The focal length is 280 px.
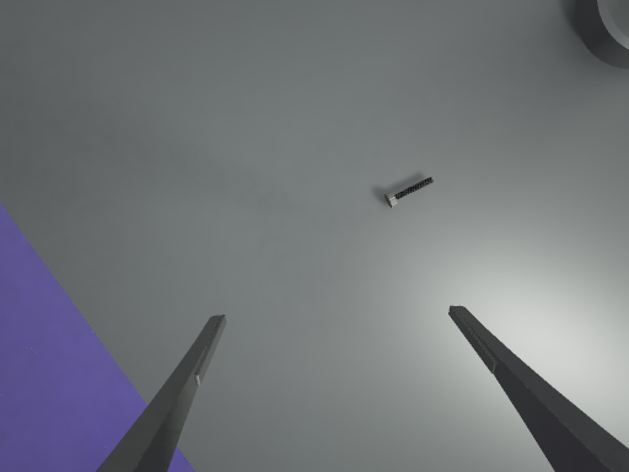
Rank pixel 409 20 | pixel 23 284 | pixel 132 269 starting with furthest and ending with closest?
pixel 23 284 → pixel 132 269 → pixel 409 20

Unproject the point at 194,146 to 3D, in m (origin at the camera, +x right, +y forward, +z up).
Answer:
(-0.097, 0.228, 0.072)

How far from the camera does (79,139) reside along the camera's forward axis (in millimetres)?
231

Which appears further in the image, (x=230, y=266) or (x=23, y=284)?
(x=23, y=284)

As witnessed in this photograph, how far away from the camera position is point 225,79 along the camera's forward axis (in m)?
0.223

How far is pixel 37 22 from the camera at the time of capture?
0.738ft

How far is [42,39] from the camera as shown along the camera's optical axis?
22.6 cm

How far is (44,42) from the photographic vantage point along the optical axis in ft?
0.741

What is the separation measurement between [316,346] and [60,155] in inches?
10.39

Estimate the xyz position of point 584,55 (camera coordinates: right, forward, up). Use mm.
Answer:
(204, 213, 136)

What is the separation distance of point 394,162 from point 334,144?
5.0 centimetres

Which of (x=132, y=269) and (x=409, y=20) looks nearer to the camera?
(x=409, y=20)

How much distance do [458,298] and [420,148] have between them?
0.125 meters

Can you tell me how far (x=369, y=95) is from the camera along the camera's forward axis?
0.220 m

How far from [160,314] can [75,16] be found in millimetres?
248

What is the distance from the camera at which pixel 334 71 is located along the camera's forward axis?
8.66 inches

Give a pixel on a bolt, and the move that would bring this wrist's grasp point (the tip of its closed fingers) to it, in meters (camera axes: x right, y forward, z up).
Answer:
[406, 192], offset (0.059, 0.078, 0.072)

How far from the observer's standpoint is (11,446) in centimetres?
95.7
